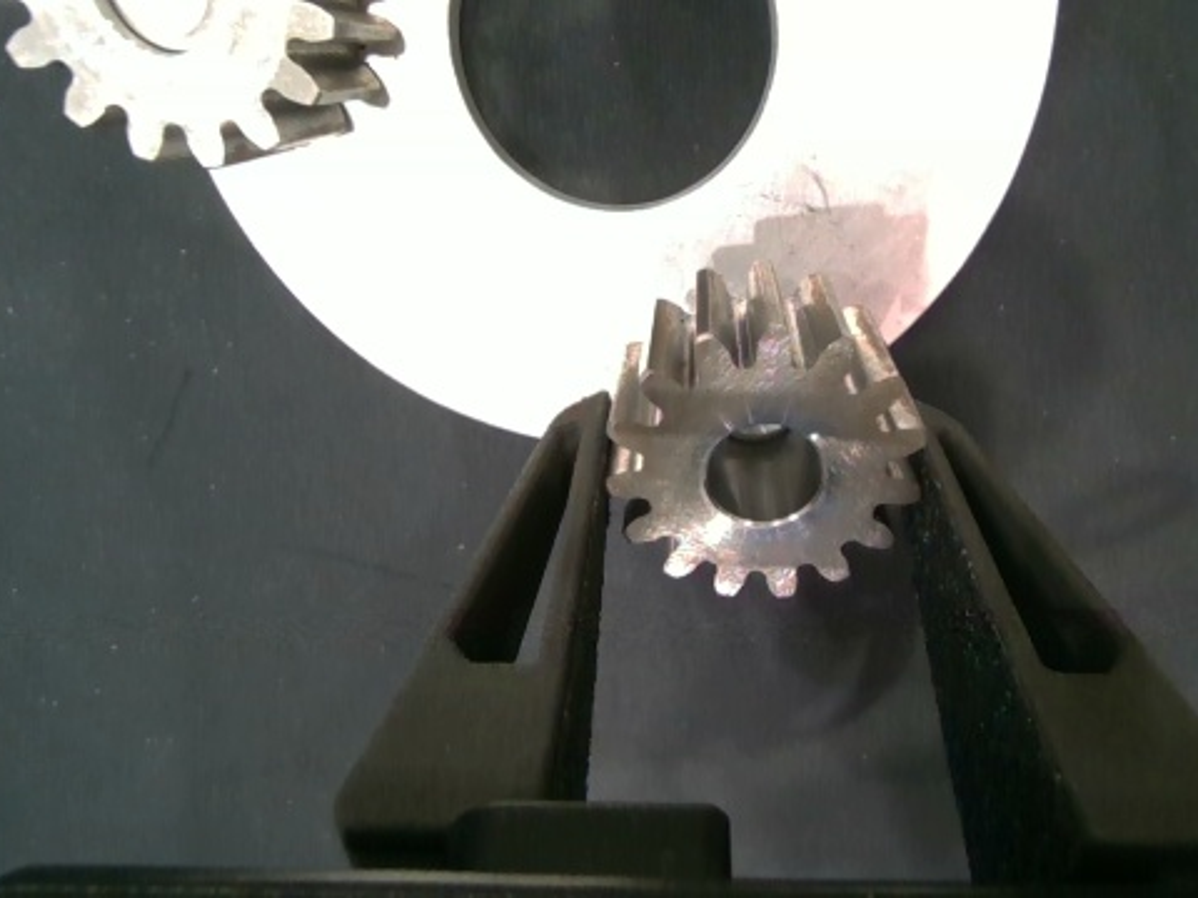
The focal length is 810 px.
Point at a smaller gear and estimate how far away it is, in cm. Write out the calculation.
Pixel: (759, 475)
Endpoints: (609, 425), (924, 437)
Span in the image = √((924 - 609)² + (437 - 425)²) = 315 px
Actual span ≈ 4.0 cm
Distance = focal length · actual span / span in the image = 810 · 4.0 / 315 = 10.3 cm
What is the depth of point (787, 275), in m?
0.144
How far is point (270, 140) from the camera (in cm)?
10.4
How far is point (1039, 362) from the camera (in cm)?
15.9
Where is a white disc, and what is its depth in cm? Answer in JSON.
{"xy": [884, 150], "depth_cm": 13.7}
